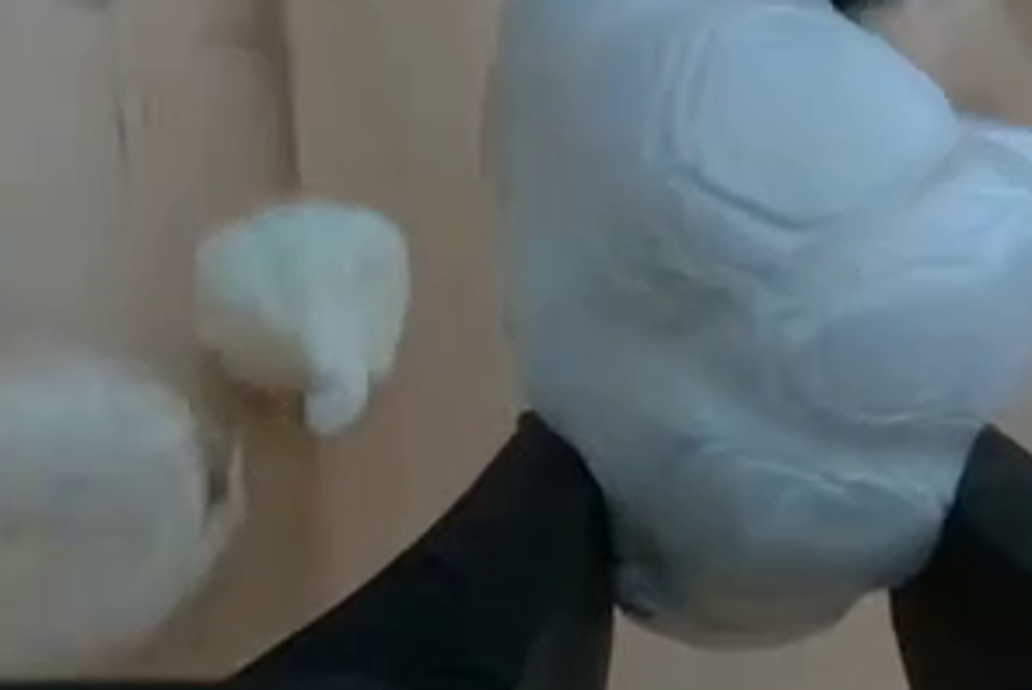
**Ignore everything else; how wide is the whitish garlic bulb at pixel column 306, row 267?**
3.1 cm

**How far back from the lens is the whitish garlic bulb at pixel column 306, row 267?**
17.2 cm

